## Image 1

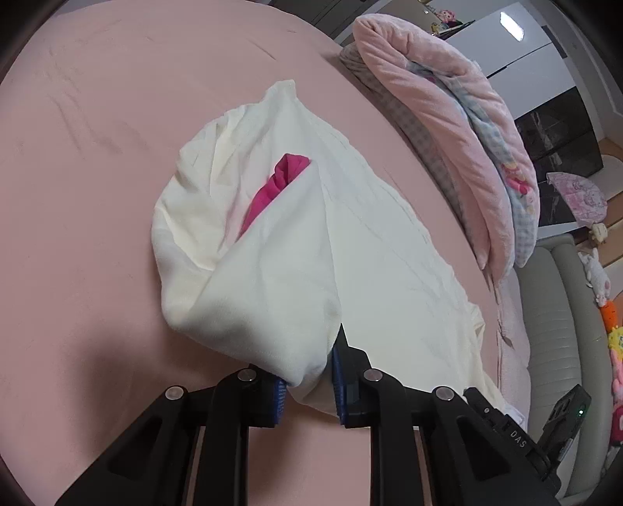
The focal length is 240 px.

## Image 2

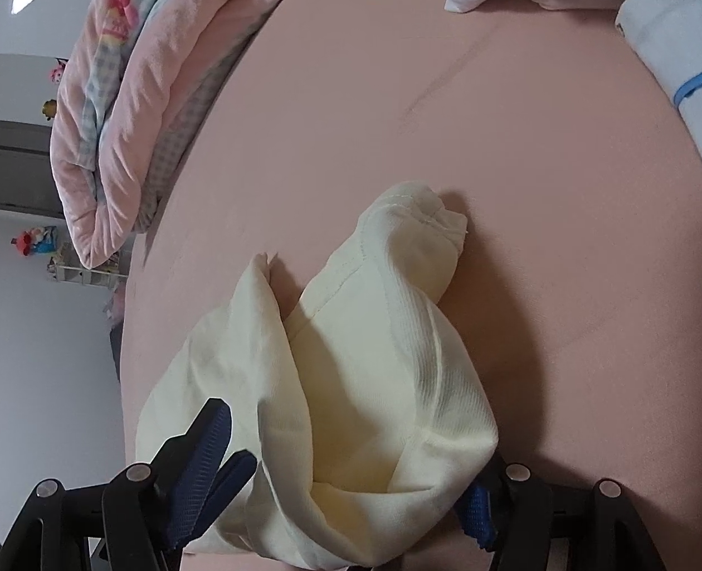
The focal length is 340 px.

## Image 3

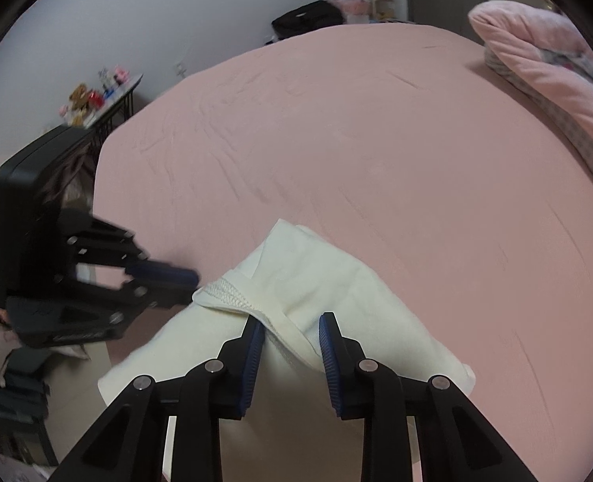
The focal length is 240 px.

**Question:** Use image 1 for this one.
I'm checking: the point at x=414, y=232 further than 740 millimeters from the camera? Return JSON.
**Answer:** {"answer": false}

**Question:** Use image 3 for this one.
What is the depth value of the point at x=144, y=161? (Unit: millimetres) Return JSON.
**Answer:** {"answer_mm": 367}

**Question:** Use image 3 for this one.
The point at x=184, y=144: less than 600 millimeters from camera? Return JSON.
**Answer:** {"answer": true}

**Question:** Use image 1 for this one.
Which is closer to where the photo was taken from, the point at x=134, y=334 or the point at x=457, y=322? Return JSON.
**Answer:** {"answer": "point at x=134, y=334"}

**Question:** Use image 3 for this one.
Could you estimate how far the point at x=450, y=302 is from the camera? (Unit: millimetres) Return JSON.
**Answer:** {"answer_mm": 172}

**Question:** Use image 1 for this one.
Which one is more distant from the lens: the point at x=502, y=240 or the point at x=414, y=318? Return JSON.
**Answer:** {"answer": "point at x=502, y=240"}

